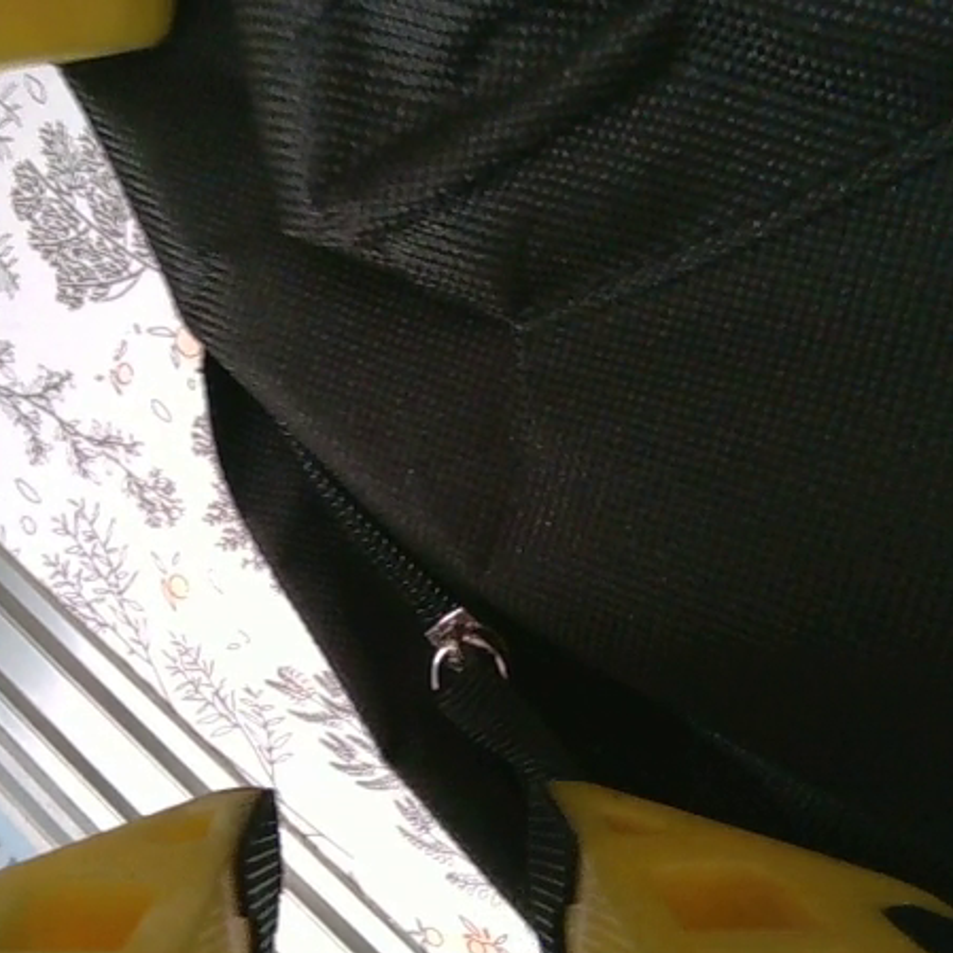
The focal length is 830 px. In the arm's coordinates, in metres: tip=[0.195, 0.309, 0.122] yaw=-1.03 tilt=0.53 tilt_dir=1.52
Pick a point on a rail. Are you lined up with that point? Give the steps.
Rail: at (28, 722)
Going straight down, the gripper lands at: (606, 592)
Offset right in the picture ~ -0.199 m
Offset up in the picture ~ -0.066 m
Picture right, in the arm's axes = (cos(yaw), sin(yaw)) = (cos(-1.03), sin(-1.03)) = (0.515, -0.857)
Picture up, in the arm's axes = (-sin(yaw), cos(yaw)) = (0.857, 0.515)
Move = offset right * picture right + offset up * picture up = -0.199 * (0.515, -0.857) + (-0.066) * (0.857, 0.515) = (-0.159, 0.137) m
Target = tip + move = (0.195, 0.309) + (-0.159, 0.137) = (0.036, 0.446) m
Distance to move = sqrt((-0.159)**2 + 0.137**2) = 0.210 m
Lined up (within 0.02 m)? 0.210 >= 0.02, so no
